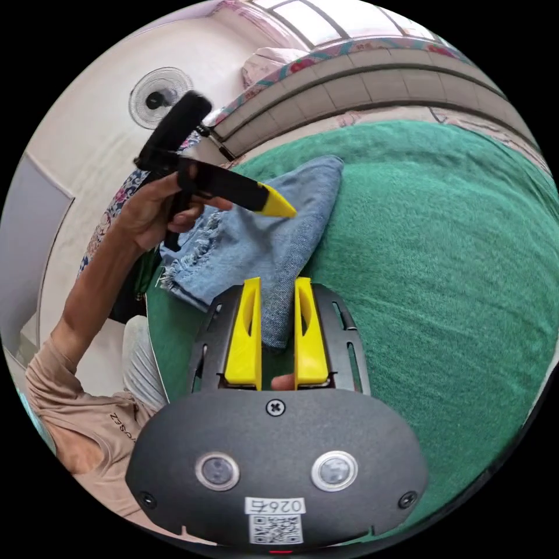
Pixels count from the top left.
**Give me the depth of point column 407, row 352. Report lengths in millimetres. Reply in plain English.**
The range from the camera to point column 407, row 352 is 119 millimetres.

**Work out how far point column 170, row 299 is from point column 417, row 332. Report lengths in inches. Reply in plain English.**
Point column 170, row 299 and point column 417, row 332 sit about 24.1 inches from each other.

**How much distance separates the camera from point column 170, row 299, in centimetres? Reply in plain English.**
Point column 170, row 299 appears at a camera distance of 47.3 centimetres.

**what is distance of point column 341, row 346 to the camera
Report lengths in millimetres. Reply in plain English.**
Measured from the camera, point column 341, row 346 is 72 millimetres away.

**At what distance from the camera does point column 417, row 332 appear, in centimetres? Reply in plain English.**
In this image, the depth of point column 417, row 332 is roughly 12.0 centimetres.

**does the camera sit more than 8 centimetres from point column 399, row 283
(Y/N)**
Y.

